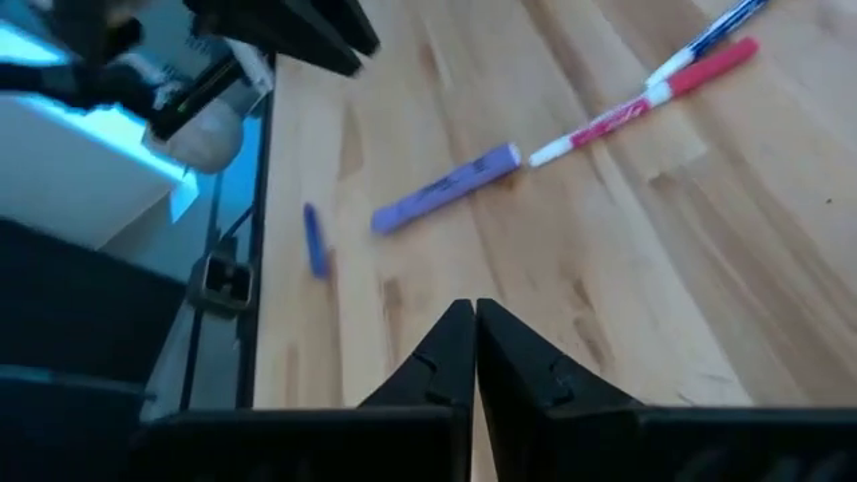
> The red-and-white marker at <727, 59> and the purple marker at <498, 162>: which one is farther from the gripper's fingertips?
red-and-white marker
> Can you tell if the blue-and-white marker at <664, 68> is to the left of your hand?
No.
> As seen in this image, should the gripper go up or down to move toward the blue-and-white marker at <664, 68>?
up
